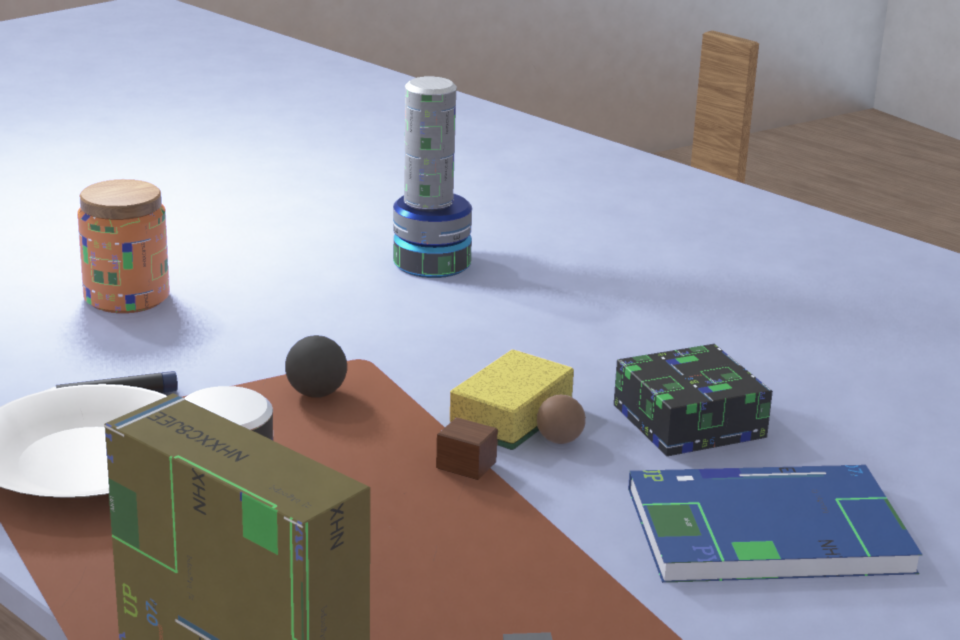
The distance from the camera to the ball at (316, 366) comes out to one hundred forty-eight centimetres.
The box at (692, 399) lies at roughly one hundred forty-four centimetres from the camera.
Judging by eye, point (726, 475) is one hundred thirty-eight centimetres from the camera.
